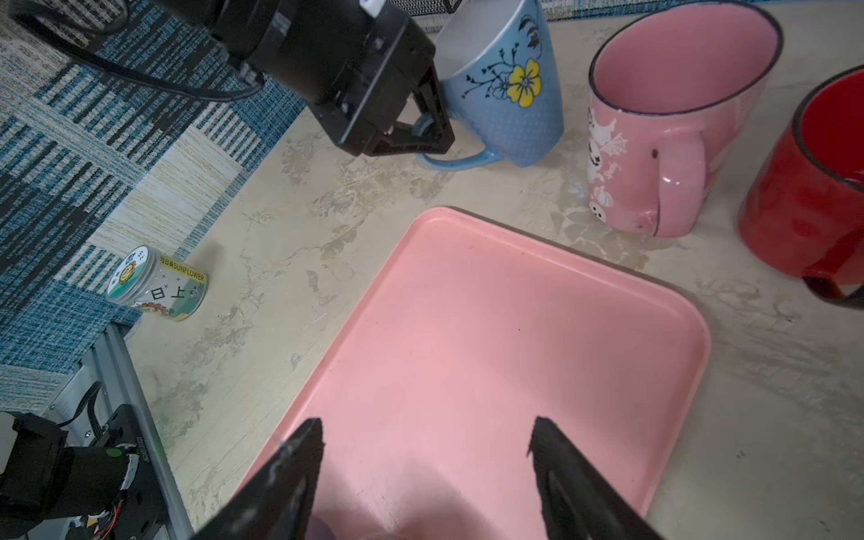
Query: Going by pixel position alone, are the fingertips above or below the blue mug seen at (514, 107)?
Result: Below
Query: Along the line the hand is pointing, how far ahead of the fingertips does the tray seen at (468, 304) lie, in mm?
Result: 178 millimeters
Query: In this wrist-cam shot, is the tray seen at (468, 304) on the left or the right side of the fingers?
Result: Right
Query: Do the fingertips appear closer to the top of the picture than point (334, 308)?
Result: No
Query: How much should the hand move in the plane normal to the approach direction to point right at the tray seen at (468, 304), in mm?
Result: Right 42 millimeters, then down 71 millimeters
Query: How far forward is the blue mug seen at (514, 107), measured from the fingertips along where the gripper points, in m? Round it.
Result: 0.17 meters
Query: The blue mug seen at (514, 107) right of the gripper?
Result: Yes
